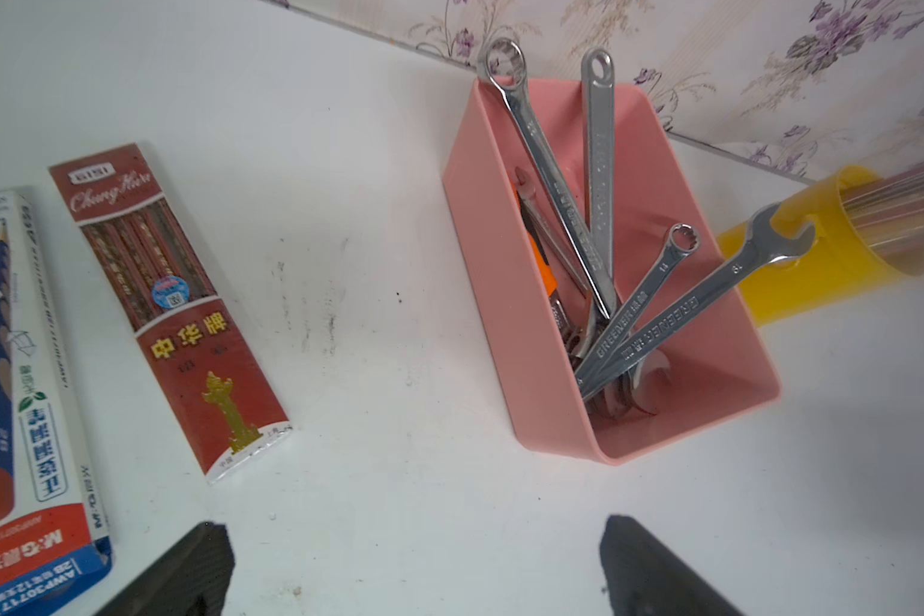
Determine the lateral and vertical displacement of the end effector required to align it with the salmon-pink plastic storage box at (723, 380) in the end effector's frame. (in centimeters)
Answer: In the tool frame, pointing the fingers straight at the salmon-pink plastic storage box at (723, 380) calls for a shift of 21.2 cm right and 8.0 cm down.
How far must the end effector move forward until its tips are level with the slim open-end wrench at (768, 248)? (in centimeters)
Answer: That'd be 19.4 cm.
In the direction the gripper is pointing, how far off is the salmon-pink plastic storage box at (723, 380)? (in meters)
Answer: The salmon-pink plastic storage box at (723, 380) is 0.168 m ahead.
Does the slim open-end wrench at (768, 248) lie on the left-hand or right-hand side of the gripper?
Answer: Right, judging by the image.
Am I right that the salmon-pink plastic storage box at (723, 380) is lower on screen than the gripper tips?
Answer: No.
